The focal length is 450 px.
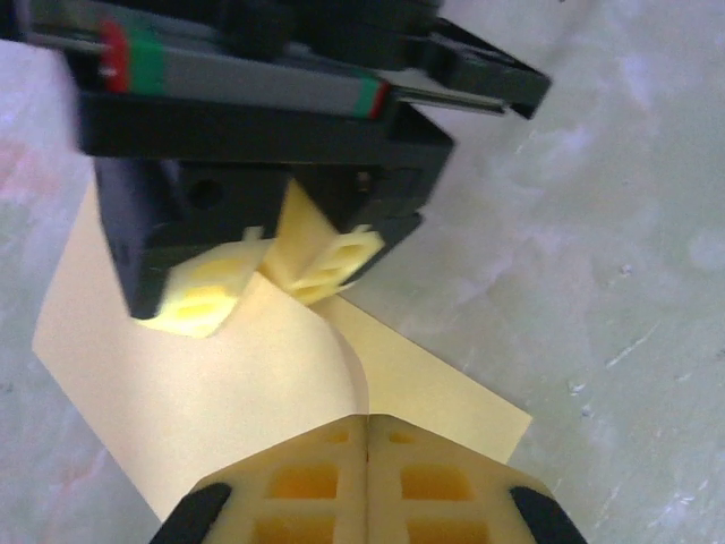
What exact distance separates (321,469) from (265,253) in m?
0.04

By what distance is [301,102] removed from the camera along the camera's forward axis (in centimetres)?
6.8

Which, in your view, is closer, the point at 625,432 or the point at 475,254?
the point at 625,432

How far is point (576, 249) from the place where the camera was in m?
0.14

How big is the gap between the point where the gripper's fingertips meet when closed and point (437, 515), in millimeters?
38

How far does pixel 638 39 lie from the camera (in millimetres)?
152

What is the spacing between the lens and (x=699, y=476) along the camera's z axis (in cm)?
10.8

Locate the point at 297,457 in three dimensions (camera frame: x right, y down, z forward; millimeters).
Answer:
(-11, 30, 72)

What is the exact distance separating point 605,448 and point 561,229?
65 millimetres

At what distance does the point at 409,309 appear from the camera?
0.15m

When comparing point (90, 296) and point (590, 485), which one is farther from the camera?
point (90, 296)

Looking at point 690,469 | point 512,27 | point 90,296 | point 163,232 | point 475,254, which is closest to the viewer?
point 163,232

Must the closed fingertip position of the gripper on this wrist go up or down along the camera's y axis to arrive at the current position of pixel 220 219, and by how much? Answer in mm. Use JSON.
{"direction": "up", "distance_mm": 39}

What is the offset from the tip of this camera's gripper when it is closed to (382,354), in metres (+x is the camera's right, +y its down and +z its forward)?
(0.005, -0.002, 0.053)

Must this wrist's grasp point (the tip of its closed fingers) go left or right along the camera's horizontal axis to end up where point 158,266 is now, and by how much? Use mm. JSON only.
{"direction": "left", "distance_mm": 39}

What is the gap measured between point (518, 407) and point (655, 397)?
0.115ft

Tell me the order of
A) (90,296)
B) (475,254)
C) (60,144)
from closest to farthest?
(475,254)
(90,296)
(60,144)

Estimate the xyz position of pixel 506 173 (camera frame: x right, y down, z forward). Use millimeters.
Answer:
(50, -34, 153)

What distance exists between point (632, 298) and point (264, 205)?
0.352 feet

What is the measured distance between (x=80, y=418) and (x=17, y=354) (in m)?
0.06

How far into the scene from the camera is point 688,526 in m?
0.11

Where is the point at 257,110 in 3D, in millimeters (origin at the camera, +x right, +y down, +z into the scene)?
(-15, -24, 65)

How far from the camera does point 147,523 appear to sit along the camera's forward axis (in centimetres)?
15.9

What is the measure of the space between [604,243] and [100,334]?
0.19m

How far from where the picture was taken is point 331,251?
0.11 m

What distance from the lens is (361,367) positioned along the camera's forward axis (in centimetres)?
14.9

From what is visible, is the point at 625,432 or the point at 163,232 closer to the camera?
the point at 163,232
